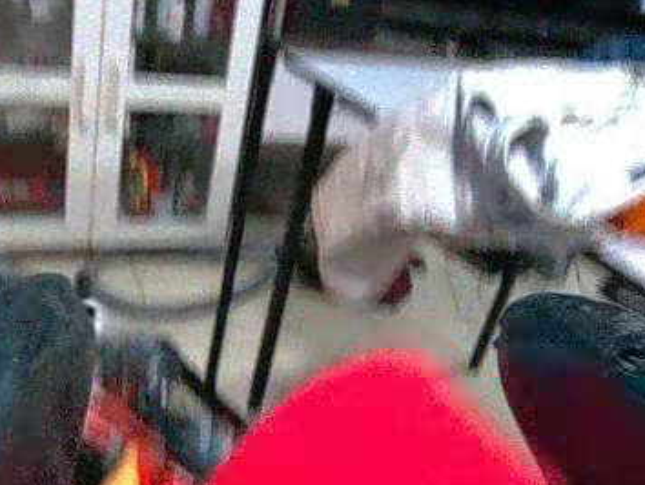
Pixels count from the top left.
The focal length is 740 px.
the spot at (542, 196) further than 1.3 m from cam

Nope

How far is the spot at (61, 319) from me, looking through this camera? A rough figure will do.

Somewhere near 0.09 m.

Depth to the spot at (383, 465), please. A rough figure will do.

Estimated at 0.09 m.

